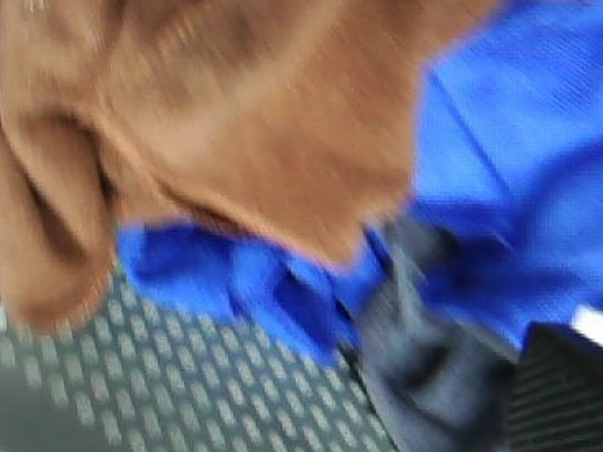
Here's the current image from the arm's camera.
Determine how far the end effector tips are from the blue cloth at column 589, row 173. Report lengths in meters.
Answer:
0.165
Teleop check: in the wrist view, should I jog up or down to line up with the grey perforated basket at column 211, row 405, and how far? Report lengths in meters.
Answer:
down by 0.106
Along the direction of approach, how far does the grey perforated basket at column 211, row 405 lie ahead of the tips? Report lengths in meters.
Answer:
0.136
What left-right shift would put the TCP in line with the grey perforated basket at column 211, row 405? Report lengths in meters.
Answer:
right by 0.009
